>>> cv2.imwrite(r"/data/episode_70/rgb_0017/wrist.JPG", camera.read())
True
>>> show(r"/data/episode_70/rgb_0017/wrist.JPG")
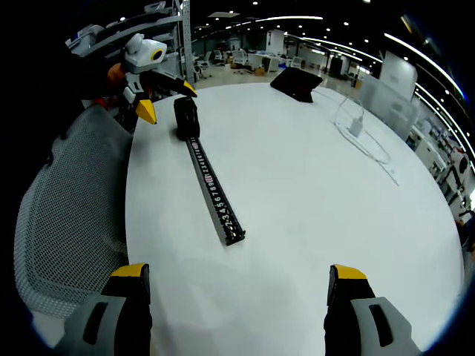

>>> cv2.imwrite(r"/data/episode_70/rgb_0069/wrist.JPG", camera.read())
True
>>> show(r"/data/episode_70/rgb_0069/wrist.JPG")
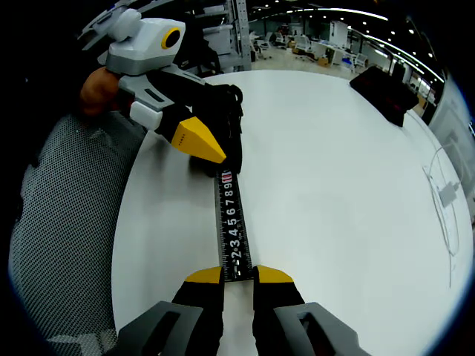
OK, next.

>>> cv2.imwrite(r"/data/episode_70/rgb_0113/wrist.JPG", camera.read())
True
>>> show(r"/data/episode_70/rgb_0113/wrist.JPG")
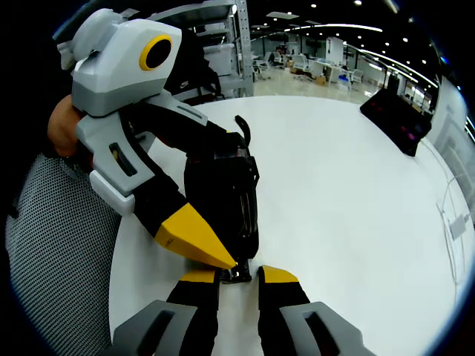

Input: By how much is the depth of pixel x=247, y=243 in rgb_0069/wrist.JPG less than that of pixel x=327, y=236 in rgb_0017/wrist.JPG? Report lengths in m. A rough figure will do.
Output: 0.07 meters
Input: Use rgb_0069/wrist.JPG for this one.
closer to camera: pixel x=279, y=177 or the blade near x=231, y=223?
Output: The blade near x=231, y=223
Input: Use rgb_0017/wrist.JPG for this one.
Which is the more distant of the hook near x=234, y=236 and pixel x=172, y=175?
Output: Pixel x=172, y=175
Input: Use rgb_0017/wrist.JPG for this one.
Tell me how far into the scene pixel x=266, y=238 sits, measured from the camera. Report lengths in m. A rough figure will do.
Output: 0.19 meters
